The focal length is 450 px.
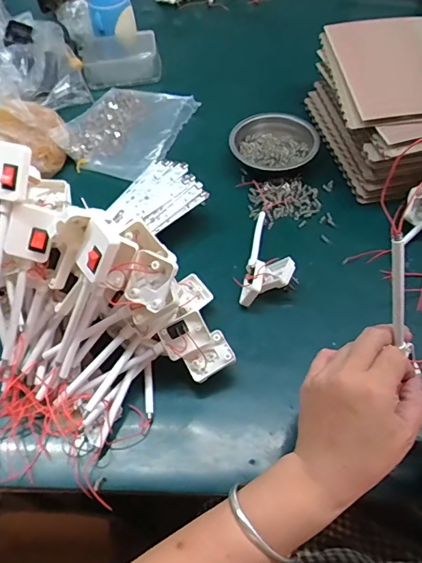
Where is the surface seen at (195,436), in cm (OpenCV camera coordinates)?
(-1.6, 15.7, 45.0)

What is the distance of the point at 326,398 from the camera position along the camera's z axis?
0.342m

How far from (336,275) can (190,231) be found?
0.207 metres

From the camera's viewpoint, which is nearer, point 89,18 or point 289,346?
point 289,346

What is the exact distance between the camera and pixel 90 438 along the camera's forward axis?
1.434ft

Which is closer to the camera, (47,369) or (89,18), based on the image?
(47,369)

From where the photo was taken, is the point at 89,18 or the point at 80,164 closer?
the point at 80,164

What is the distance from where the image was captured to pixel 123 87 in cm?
80.8

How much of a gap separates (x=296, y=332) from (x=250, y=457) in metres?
0.156

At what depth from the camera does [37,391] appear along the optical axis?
1.457 ft

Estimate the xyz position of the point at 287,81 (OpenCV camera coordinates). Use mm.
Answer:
(132, -345, 770)

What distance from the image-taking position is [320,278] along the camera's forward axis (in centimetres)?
56.3

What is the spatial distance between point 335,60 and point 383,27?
0.805 ft

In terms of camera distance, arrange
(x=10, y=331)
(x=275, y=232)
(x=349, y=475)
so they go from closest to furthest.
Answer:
(x=349, y=475)
(x=10, y=331)
(x=275, y=232)

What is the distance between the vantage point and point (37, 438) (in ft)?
1.448

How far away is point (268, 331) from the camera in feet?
1.729

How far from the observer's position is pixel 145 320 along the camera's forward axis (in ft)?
1.357

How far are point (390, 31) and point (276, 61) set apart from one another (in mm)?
203

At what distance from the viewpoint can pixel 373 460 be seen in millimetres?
318

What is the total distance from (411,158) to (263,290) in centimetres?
28.9

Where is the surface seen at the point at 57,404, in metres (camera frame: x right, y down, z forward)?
(-0.148, 0.118, 0.428)

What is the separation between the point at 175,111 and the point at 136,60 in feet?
0.491

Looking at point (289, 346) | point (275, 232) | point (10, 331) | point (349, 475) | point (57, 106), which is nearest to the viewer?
point (349, 475)
